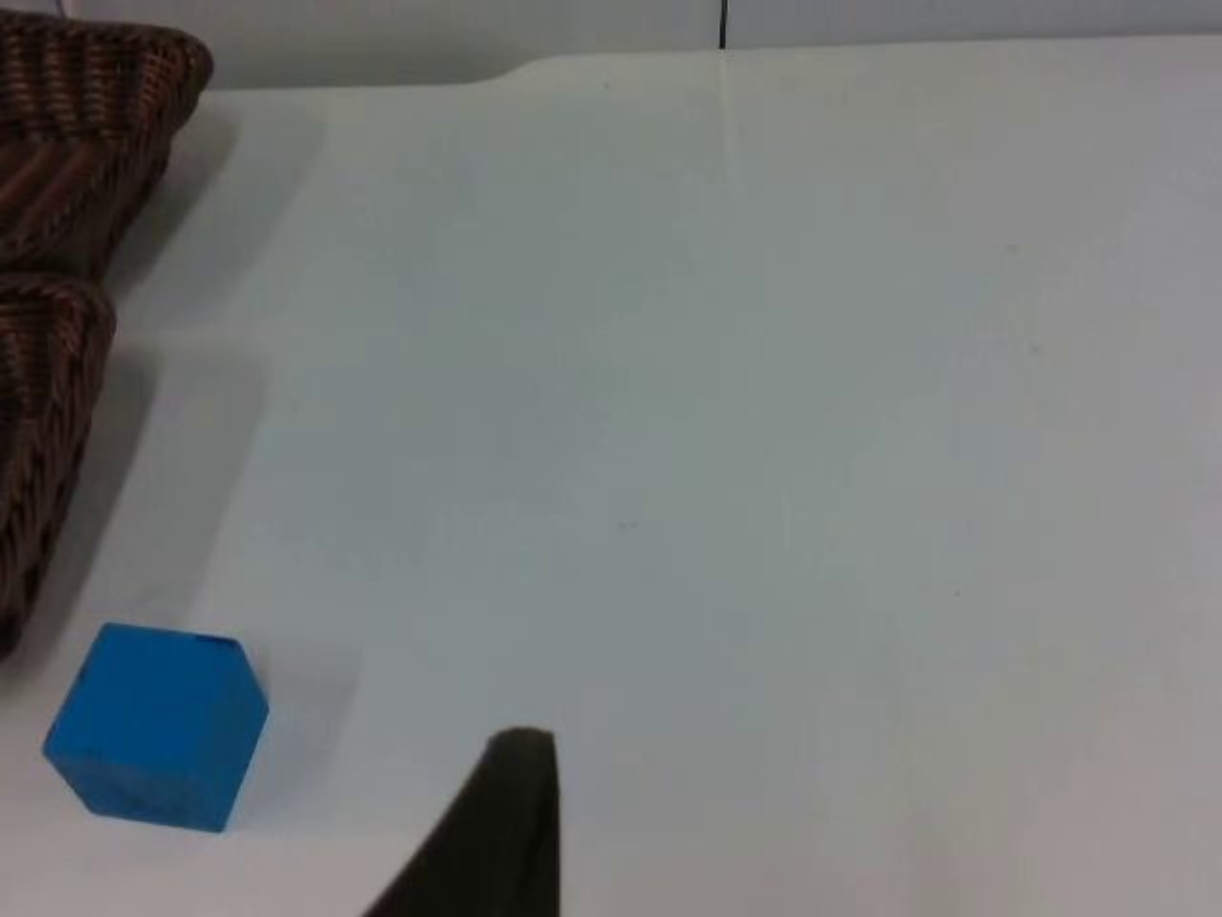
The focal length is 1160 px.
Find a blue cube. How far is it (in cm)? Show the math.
Location: (159, 725)
Endpoints: (61, 710), (257, 741)
Span in pixels = √((257 − 61)² + (741 − 710)²) = 198 px
True span ≈ 6.6 cm
Depth = focal length × true span / span in pixels = 1160 × 6.6 / 198 = 38.7 cm
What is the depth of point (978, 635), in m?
0.45
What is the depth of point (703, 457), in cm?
51.2
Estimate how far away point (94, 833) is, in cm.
40.8
